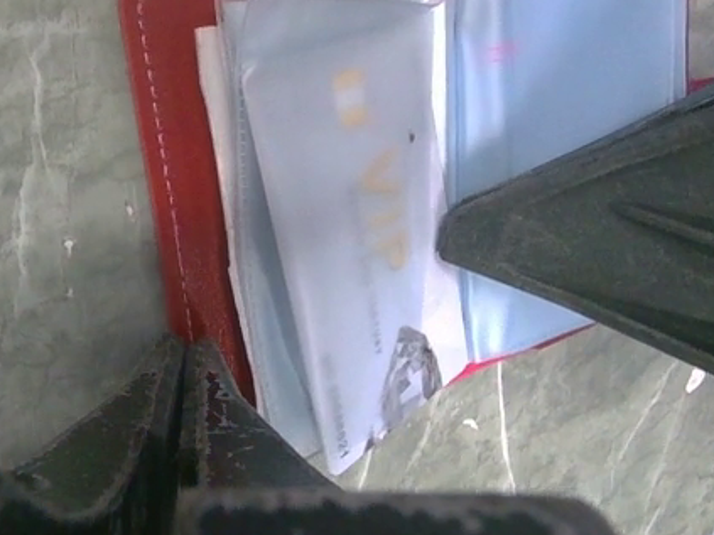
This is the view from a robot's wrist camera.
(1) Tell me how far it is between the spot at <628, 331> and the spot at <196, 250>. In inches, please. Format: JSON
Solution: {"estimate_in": 3.6}
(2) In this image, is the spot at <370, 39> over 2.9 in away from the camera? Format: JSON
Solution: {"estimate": true}
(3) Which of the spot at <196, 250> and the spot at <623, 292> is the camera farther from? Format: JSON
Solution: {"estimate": "spot at <623, 292>"}
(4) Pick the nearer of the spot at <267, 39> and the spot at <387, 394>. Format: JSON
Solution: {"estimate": "spot at <267, 39>"}
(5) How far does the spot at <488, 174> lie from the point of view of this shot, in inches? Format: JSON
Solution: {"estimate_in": 7.1}
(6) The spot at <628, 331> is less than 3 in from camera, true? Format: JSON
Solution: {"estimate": false}
